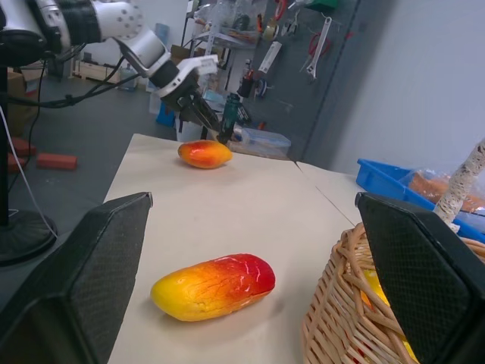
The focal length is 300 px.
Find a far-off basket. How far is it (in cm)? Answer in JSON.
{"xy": [344, 330], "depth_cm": 19.5}
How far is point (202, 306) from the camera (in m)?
0.23
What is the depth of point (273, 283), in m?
0.28
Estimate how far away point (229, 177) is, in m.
0.57
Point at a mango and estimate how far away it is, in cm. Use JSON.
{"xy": [213, 288], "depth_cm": 23.8}
